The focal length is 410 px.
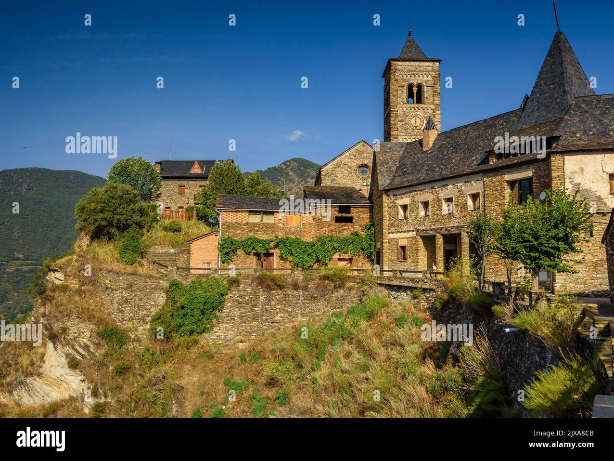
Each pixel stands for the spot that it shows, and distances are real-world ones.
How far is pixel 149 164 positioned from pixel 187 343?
24033 mm

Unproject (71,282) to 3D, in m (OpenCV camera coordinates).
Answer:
(-12.92, 2.86, 22.56)

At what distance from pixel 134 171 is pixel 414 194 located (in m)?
26.3

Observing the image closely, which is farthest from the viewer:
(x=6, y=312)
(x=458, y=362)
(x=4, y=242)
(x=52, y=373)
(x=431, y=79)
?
(x=4, y=242)

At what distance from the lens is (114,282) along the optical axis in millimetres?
22341

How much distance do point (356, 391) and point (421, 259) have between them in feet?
42.2

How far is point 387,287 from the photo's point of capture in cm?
2146

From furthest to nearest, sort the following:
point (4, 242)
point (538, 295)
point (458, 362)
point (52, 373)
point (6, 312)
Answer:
point (4, 242) > point (6, 312) > point (52, 373) > point (458, 362) > point (538, 295)

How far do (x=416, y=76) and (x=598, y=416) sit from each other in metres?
42.7

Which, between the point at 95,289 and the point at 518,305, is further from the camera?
the point at 95,289

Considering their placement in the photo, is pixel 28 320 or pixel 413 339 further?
pixel 28 320

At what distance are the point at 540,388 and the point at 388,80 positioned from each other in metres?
40.7

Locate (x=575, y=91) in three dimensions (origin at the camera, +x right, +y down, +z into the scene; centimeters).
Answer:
(1320, -683, 2030)

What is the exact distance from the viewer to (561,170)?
717 inches

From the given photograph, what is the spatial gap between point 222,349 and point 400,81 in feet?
106

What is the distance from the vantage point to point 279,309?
22.1 m

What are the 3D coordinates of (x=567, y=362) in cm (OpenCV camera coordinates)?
(464, 235, 737)

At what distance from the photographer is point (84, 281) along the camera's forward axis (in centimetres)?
2243

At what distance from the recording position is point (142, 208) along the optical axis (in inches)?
1138

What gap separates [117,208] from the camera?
87.5 ft

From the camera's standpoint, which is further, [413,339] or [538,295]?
[413,339]

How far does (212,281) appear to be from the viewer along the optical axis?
22163 millimetres
